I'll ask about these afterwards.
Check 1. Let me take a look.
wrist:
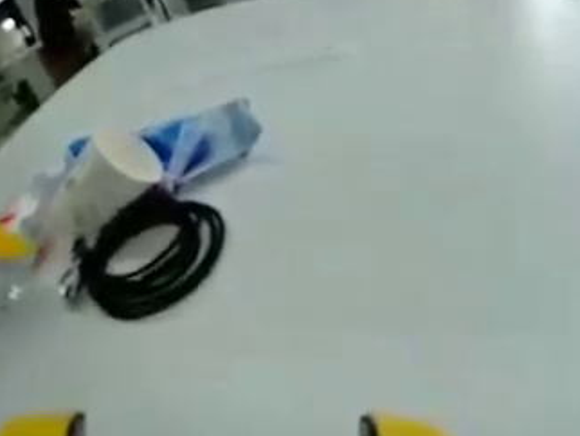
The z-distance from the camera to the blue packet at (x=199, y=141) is 355 mm.
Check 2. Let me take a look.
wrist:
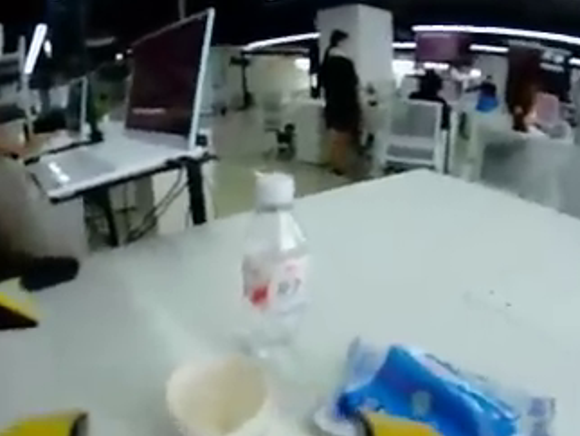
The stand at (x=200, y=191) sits 803 mm from the camera.
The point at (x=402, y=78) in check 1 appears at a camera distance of 391 mm.
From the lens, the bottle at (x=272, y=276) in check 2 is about 317 mm away.
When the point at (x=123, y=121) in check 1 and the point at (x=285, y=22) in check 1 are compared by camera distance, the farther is the point at (x=285, y=22) in check 1.
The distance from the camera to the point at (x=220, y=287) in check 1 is 235 mm.
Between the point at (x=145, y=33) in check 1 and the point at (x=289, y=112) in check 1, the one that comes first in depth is the point at (x=289, y=112) in check 1.
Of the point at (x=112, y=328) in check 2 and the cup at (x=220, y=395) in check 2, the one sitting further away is the point at (x=112, y=328) in check 2.
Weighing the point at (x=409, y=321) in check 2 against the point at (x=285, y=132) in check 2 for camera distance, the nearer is the point at (x=409, y=321) in check 2.
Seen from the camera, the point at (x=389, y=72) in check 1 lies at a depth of 406 mm.
